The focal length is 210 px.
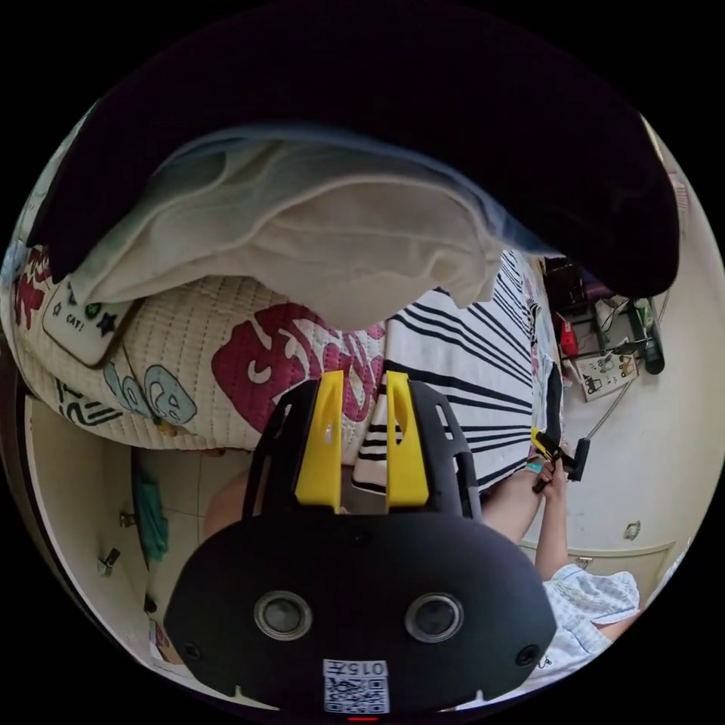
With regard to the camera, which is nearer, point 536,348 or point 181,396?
point 181,396

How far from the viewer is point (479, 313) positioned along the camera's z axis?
39.0cm

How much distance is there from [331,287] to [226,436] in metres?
0.17

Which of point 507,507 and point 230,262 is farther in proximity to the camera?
point 507,507

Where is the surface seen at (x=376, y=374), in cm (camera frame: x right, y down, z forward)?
(1.2, 0.5, 23.3)

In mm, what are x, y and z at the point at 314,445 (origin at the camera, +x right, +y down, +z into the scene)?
(-20, 30, 77)

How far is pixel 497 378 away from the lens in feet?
1.35

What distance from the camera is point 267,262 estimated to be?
0.07 metres

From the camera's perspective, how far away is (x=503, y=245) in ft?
0.28

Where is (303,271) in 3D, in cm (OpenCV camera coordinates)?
(-2.3, -3.6, 7.1)

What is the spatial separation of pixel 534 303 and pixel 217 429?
110.1cm

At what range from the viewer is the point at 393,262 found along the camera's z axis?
6.7 cm

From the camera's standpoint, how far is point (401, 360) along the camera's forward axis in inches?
9.97

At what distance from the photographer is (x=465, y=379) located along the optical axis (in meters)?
0.33

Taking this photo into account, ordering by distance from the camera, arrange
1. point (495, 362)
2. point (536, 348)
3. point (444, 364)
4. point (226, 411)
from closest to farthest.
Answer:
point (226, 411) → point (444, 364) → point (495, 362) → point (536, 348)

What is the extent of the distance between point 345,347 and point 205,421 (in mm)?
150

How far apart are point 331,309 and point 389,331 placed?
0.582ft

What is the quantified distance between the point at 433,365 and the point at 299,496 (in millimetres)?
258

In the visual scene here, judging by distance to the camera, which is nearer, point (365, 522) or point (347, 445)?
point (365, 522)

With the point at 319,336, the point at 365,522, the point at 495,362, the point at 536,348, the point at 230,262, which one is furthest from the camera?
the point at 536,348

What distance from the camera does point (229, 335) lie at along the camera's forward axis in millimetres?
149

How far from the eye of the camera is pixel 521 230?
7.5cm

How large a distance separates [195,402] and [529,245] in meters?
0.25
